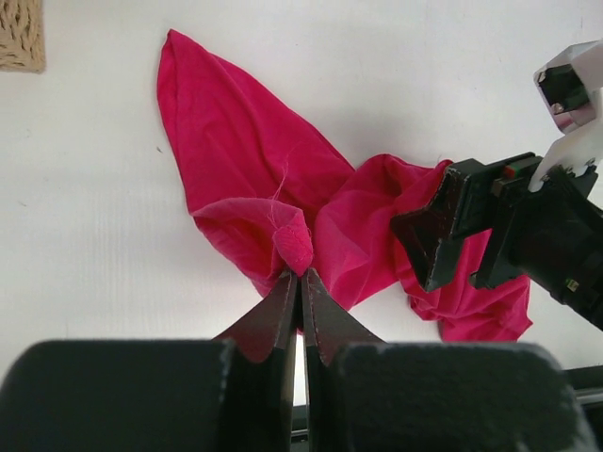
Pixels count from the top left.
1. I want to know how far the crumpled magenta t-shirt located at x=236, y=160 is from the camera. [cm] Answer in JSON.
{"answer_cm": 36.1}
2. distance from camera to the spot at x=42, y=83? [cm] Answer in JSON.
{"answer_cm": 33.5}
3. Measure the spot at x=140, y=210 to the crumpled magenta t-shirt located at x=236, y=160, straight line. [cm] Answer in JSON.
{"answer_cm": 10.4}
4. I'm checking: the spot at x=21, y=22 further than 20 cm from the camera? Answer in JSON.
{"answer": true}
